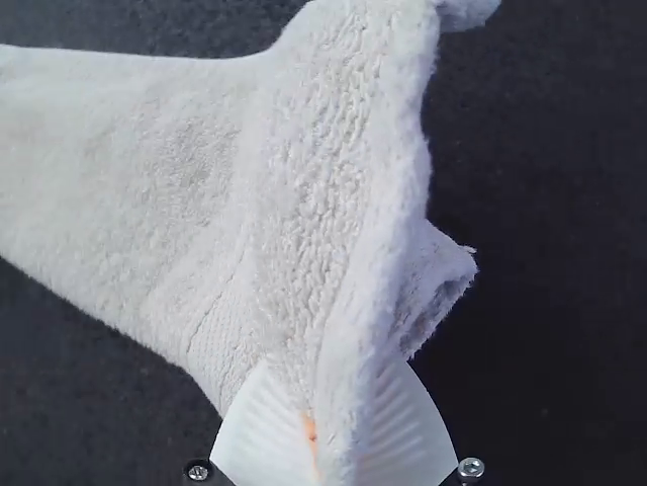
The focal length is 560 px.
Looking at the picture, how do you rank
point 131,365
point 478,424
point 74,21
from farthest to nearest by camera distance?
point 74,21, point 131,365, point 478,424

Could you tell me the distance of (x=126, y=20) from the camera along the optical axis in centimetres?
24.6

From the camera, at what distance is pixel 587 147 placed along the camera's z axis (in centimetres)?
16.6

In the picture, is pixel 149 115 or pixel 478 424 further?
pixel 149 115

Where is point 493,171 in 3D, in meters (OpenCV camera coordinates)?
(0.053, -0.027, 0.175)

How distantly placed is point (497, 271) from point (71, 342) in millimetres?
173

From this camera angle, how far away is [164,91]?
0.695 feet

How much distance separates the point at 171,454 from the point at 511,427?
0.396ft

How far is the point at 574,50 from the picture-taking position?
174mm

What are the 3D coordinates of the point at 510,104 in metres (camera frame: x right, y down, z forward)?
(0.062, -0.052, 0.178)

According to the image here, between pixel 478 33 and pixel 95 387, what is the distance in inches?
8.09

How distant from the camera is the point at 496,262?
0.17 metres

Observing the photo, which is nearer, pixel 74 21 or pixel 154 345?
pixel 154 345

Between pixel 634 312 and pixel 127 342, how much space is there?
0.603 feet

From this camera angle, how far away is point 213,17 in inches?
8.92

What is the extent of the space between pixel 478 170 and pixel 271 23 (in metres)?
0.11

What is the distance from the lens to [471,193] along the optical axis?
0.18m

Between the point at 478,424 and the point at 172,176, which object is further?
the point at 172,176

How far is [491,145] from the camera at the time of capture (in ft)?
0.58

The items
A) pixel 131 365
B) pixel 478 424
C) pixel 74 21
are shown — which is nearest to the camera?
pixel 478 424

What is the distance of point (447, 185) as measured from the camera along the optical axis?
7.04 inches

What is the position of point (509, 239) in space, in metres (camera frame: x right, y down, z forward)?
(0.056, -0.005, 0.169)

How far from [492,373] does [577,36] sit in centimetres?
12.7
